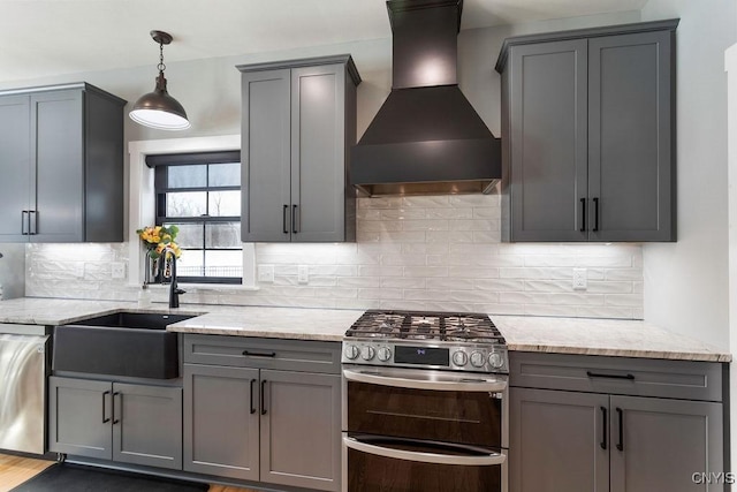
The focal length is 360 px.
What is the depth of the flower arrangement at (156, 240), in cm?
268.6
